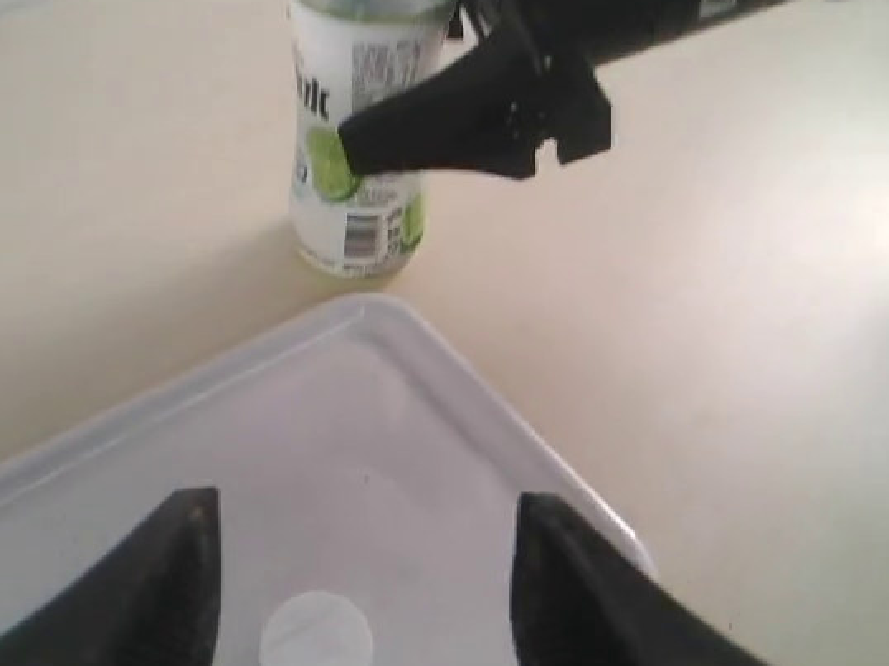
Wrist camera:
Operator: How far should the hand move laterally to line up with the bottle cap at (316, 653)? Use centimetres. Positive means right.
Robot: -1.8
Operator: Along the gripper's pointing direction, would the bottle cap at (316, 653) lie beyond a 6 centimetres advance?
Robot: Yes
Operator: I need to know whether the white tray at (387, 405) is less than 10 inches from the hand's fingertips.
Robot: Yes
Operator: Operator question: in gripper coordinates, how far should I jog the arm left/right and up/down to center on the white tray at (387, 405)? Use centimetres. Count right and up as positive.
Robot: [0.7, -7.4]
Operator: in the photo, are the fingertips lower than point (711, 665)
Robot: No
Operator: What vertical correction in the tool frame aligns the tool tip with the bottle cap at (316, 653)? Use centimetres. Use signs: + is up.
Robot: -12.0
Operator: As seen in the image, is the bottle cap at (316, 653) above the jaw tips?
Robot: No
